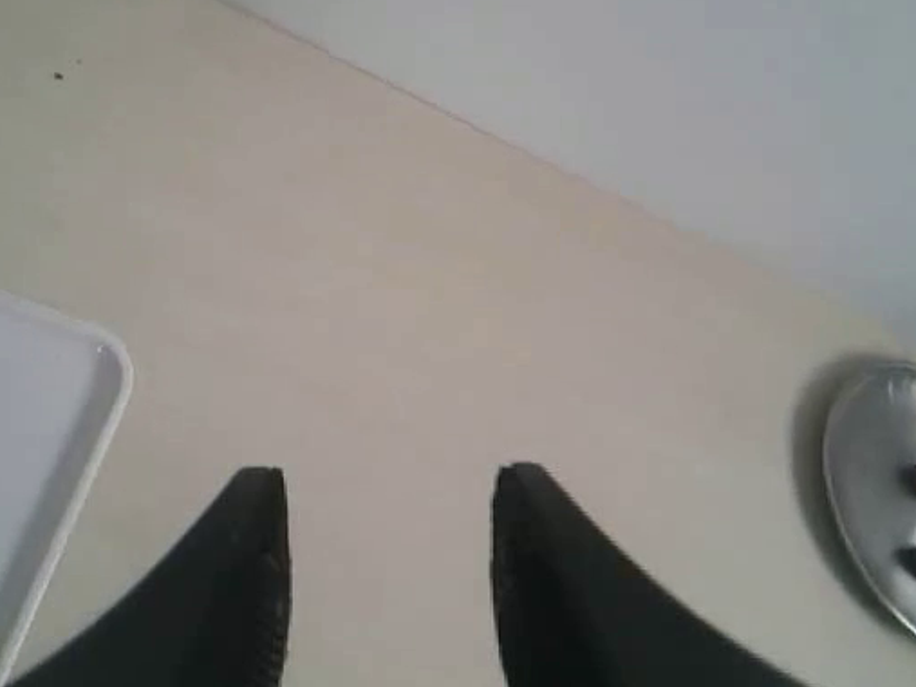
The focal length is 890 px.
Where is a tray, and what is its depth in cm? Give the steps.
Position in the image: (898, 416)
Edges: (894, 364), (894, 613)
Size in the image = 613 − 364 = 249 px
Real size ≈ 18.0 cm
Depth = focal length × real size / size in the image = 890 × 18.0 / 249 = 64.3 cm
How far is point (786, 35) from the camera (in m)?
0.50
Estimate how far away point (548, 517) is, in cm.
9.9
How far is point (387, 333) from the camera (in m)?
0.55
